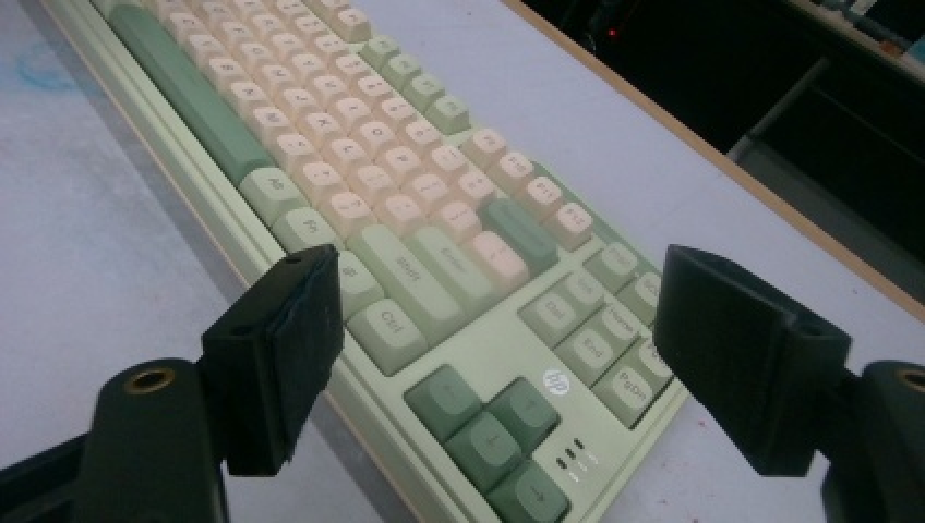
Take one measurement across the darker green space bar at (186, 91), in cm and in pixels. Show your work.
True size ≈ 1.7 cm
Edges: (172, 103), (203, 79)
Size in pixels = sqrt((203 - 172)^2 + (103 - 79)^2) = 39 px
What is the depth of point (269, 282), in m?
0.08
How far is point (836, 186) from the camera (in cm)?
137.8
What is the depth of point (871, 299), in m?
0.35
